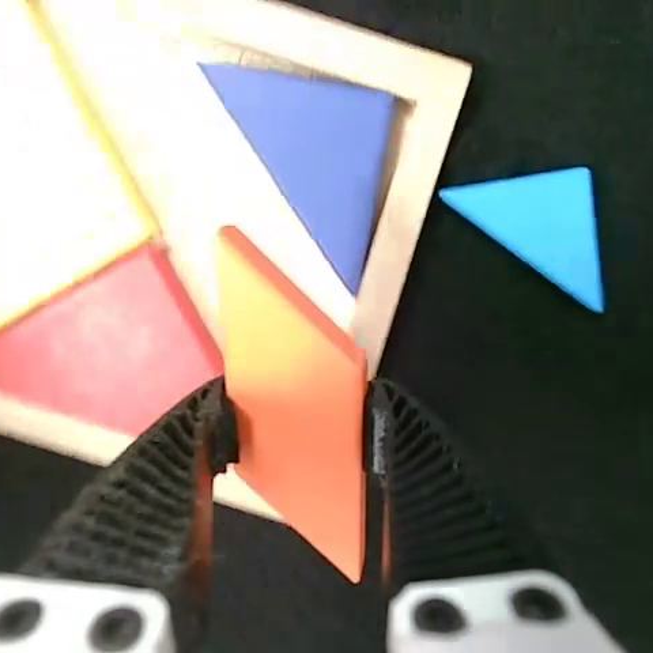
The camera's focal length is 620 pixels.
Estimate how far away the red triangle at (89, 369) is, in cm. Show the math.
Actual size: about 4.1 cm
Edge pixels: (48, 302), (129, 434)
Apparent size = sqrt((129 - 48)^2 + (434 - 302)^2) = 155 px
Depth = focal length * actual size / apparent size = 620 * 4.1 / 155 = 16.4 cm
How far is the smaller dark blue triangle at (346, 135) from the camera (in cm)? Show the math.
Actual size: about 3.4 cm
Edge pixels: (274, 183), (396, 102)
Apparent size = sqrt((396 - 274)^2 + (183 - 102)^2) = 146 px
Depth = focal length * actual size / apparent size = 620 * 3.4 / 146 = 14.4 cm
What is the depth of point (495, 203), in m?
0.145
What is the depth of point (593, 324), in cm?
15.4
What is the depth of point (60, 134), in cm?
15.4
